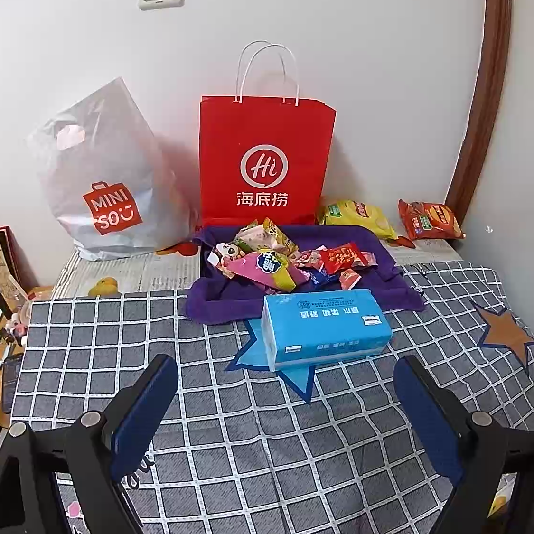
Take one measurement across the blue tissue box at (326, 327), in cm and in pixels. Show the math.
Actual size: about 9.2 cm
Endpoints: (321, 292), (331, 361)
Size in pixels = sqrt((331 - 321)^2 + (361 - 292)^2) = 70 px
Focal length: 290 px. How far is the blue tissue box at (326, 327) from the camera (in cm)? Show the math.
Distance = focal length * actual size / size in pixels = 290 * 9.2 / 70 = 38.1 cm
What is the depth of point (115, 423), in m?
0.07
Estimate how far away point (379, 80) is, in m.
0.52
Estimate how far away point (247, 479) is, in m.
0.24
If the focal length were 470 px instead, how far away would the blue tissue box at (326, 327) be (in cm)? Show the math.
Distance = focal length * actual size / size in pixels = 470 * 9.2 / 70 = 61.8 cm
